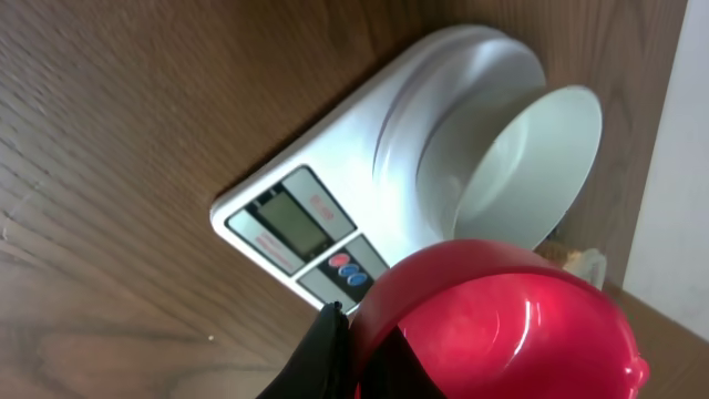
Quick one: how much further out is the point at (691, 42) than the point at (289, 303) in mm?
114 millimeters.
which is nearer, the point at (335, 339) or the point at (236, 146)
The point at (335, 339).
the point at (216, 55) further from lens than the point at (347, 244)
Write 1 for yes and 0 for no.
0
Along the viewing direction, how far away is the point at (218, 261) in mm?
220 millimeters.
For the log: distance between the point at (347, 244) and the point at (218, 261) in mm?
82 millimeters.
